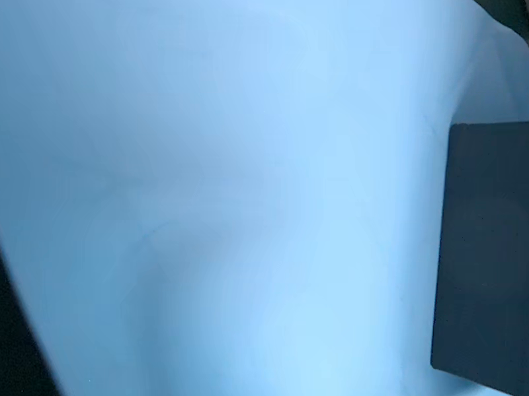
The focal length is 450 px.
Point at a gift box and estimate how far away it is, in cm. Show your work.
Location: (510, 264)
Edge pixels: (512, 395), (526, 121)
Span in pixels = √((526 − 512)² + (395 − 121)²) = 274 px
Real span ≈ 12.0 cm
Distance from the camera = focal length × real span / span in pixels = 450 × 12.0 / 274 = 19.7 cm
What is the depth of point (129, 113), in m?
0.102
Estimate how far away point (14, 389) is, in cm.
9.8
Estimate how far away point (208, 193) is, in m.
0.120
